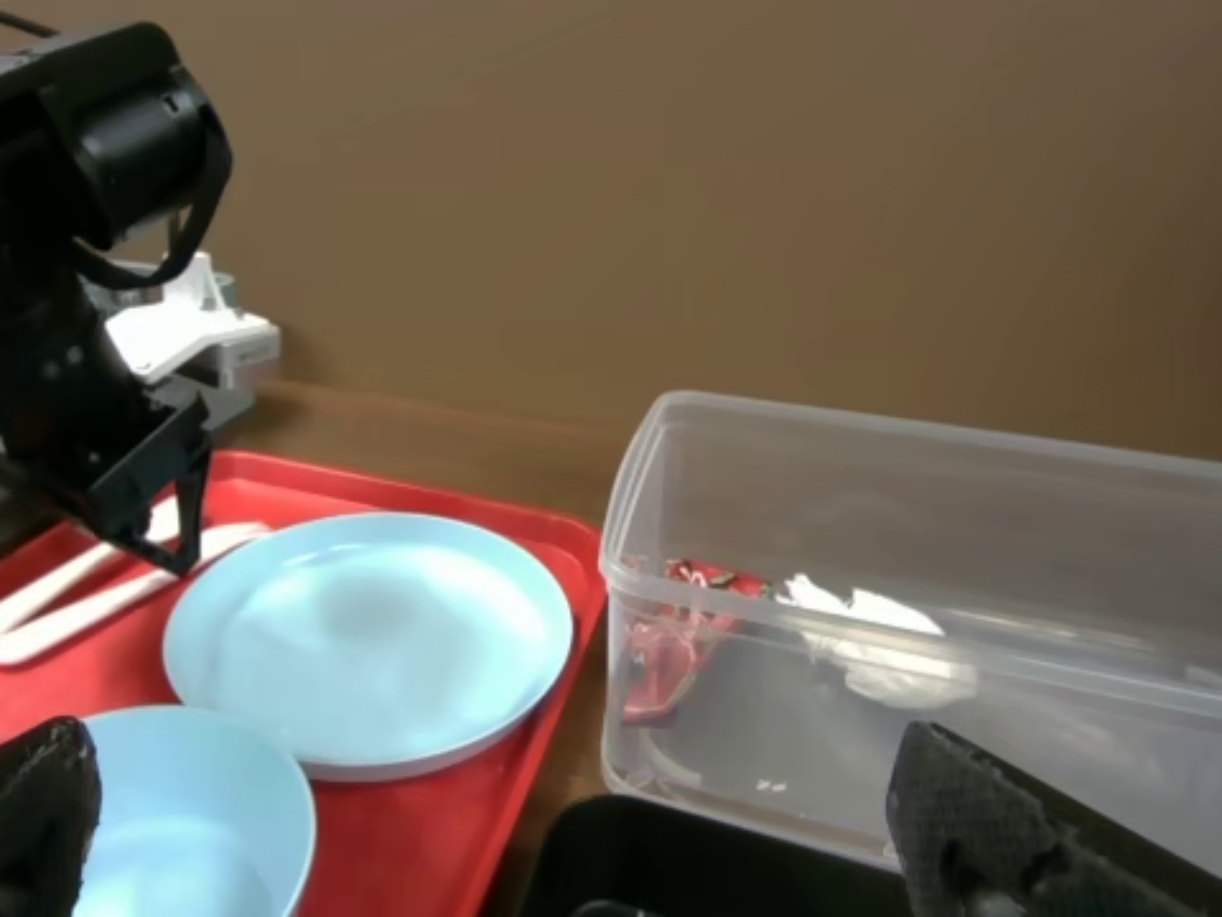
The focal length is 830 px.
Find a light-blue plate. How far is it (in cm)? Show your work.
Position in the image: (375, 632)
Edge pixels: (165, 670), (570, 625)
Size in pixels = √((570 - 165)² + (670 - 625)²) = 407 px
Real size ≈ 18.0 cm
Distance from the camera = focal length × real size / size in pixels = 830 × 18.0 / 407 = 36.7 cm
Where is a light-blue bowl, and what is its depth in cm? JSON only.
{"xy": [204, 839], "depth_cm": 28.4}
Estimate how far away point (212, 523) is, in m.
0.491
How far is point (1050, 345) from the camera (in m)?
0.518
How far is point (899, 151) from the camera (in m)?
0.502
